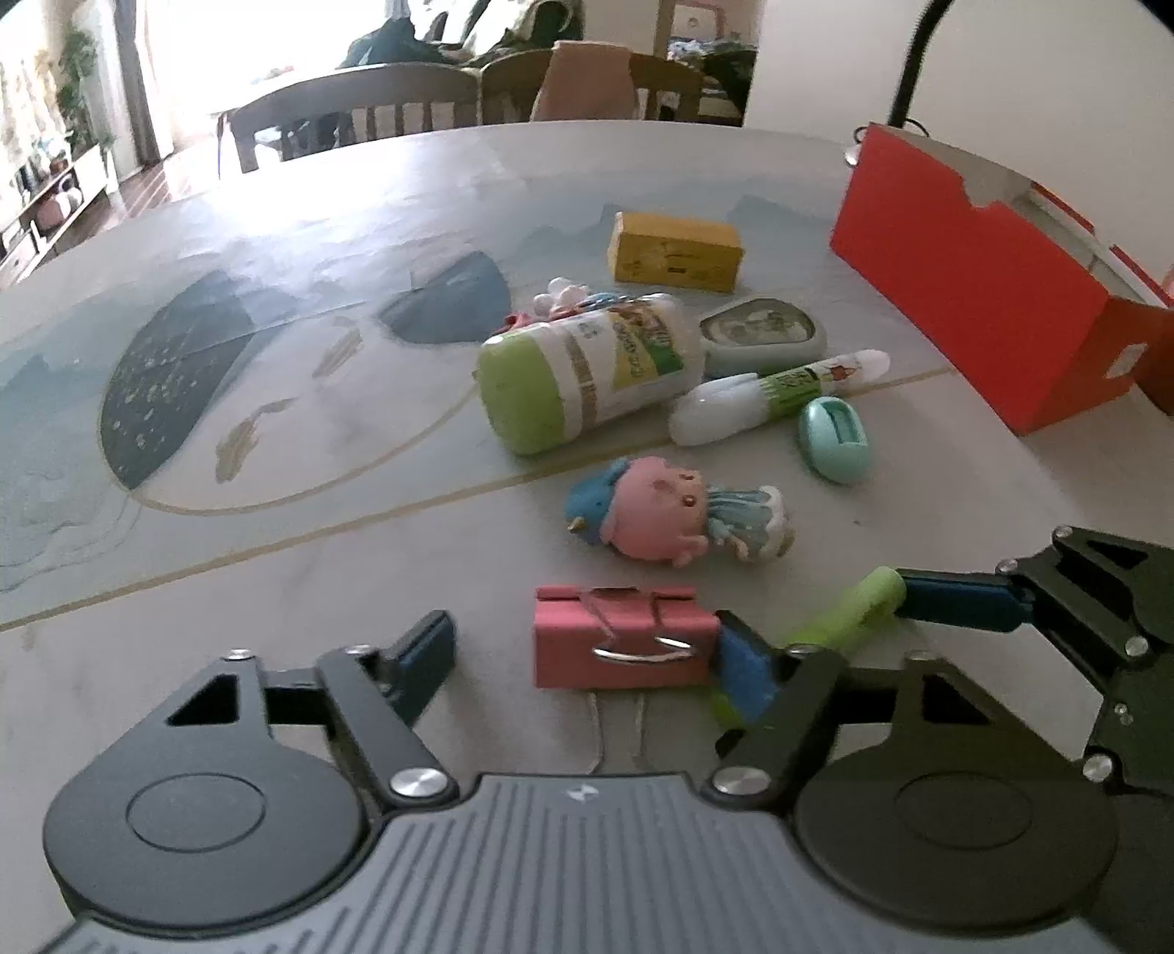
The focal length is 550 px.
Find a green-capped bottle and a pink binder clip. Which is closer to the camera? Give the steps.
Green-capped bottle: pixel (588, 375), depth ≈ 19.3 cm
Pink binder clip: pixel (624, 637), depth ≈ 12.8 cm
Depths: 12.8 < 19.3
Closer to the camera: pink binder clip
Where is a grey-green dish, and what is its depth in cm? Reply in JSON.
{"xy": [764, 335], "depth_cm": 25.8}
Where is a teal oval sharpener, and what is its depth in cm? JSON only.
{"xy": [837, 439], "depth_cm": 20.5}
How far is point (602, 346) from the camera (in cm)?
19.5
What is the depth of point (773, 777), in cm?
5.8
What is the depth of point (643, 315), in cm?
20.5
